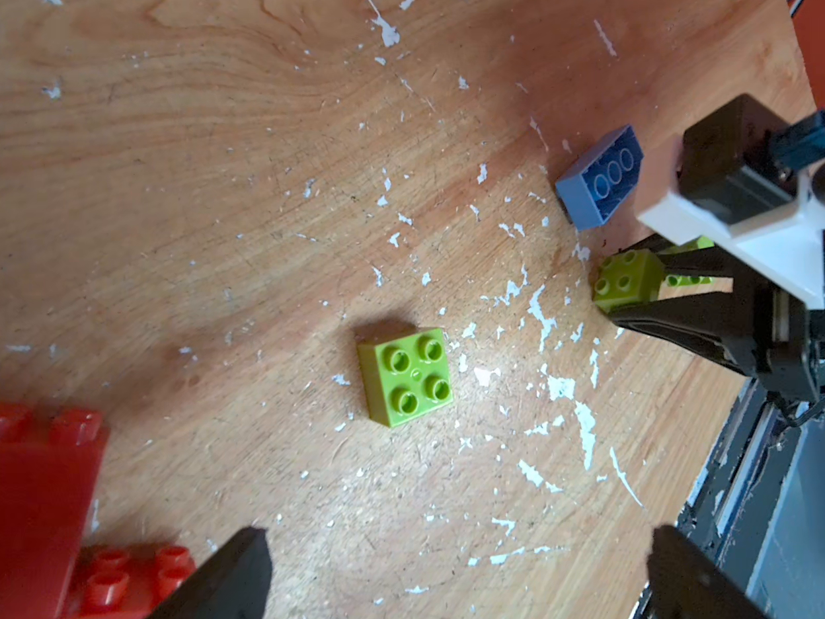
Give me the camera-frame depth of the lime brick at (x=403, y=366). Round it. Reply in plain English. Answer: Roughly 18 centimetres from the viewpoint.
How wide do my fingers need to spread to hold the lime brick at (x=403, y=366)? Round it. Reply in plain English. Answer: It measures about 4 centimetres.
